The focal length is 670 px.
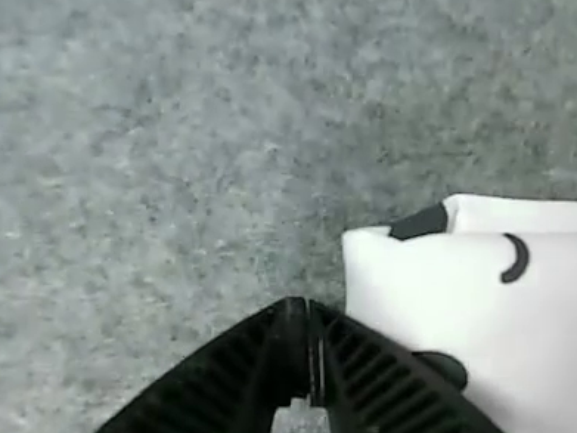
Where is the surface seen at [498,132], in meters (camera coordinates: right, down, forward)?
(0.037, -0.015, 0.118)

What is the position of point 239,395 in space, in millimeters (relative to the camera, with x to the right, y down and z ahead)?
(-7, 27, 102)

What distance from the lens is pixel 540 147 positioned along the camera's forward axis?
118 mm

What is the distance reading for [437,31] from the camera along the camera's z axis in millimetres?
115

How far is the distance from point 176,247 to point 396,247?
4.0 centimetres

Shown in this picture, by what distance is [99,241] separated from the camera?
12.5cm

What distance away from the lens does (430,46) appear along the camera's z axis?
0.380ft

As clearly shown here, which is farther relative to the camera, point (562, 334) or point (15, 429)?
point (15, 429)

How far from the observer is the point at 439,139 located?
119mm

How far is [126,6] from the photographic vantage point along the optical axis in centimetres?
11.7

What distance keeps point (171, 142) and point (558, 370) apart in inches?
3.05

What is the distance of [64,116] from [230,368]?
2.09 inches

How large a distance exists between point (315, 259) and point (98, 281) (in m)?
0.040

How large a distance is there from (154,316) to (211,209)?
2.3 centimetres

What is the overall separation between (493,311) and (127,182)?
6.8cm

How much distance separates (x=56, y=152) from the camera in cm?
12.2

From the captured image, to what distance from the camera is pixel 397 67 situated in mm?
117

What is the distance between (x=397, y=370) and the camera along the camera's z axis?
0.104 meters

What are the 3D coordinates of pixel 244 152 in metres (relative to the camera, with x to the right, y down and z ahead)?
(-0.008, -0.011, 0.121)
